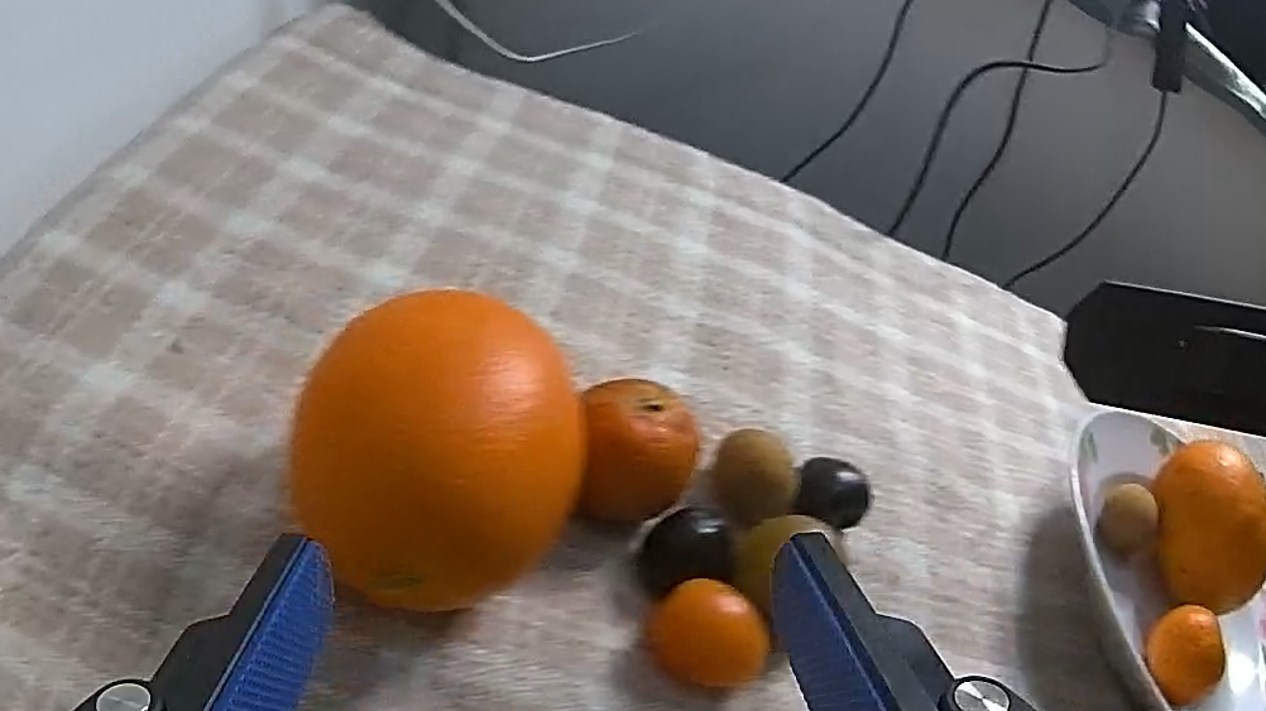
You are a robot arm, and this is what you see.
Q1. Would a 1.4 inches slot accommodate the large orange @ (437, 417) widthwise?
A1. No.

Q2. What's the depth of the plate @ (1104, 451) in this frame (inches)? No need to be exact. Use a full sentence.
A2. The z-distance from the camera to the plate @ (1104, 451) is 10 inches.

